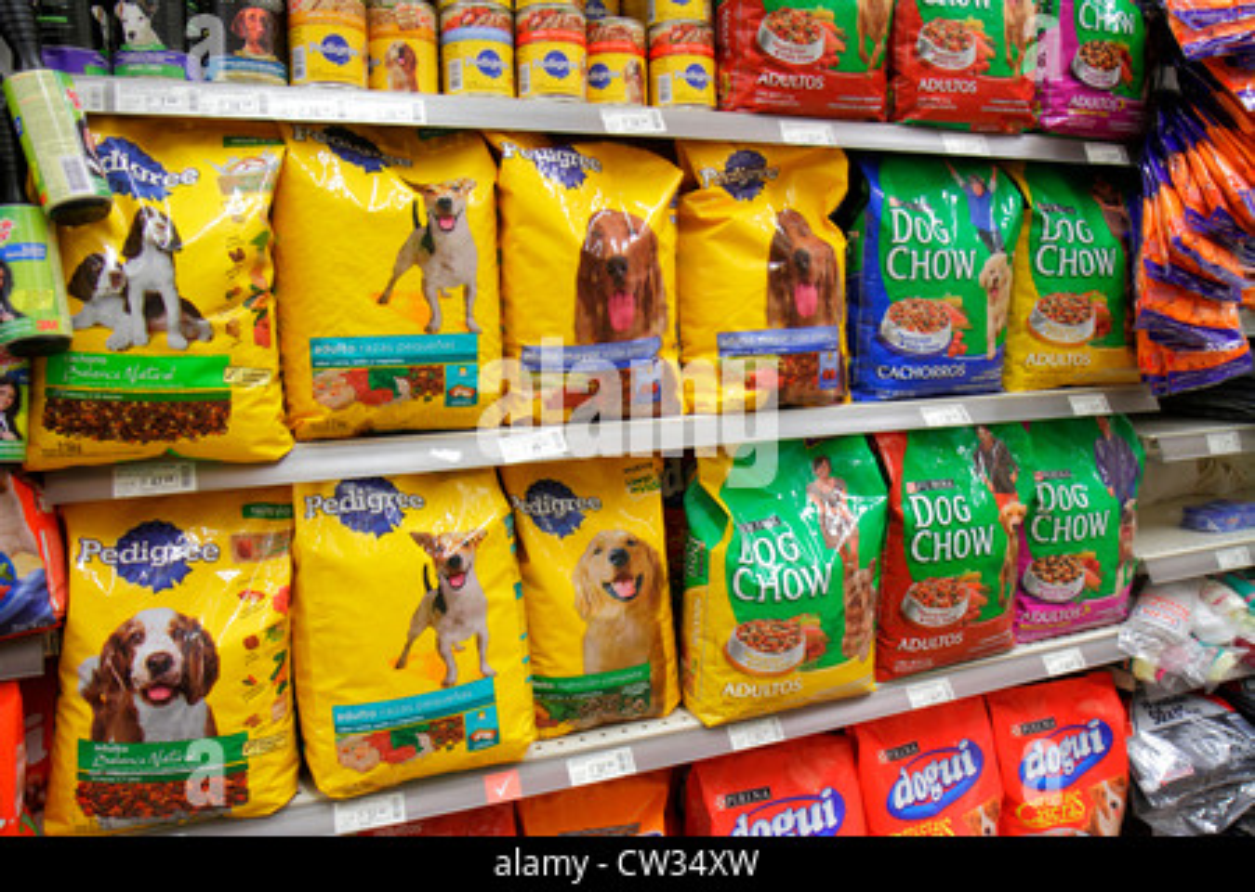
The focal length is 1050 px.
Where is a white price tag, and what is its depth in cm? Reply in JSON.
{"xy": [154, 480], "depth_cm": 104.3}
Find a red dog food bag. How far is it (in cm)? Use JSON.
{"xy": [779, 793], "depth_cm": 135.0}
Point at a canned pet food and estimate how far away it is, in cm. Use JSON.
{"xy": [681, 65], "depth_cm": 120.9}
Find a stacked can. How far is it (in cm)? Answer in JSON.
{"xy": [617, 62], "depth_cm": 118.7}
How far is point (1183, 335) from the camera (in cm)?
140.0
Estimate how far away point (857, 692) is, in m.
1.330
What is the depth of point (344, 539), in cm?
110.9
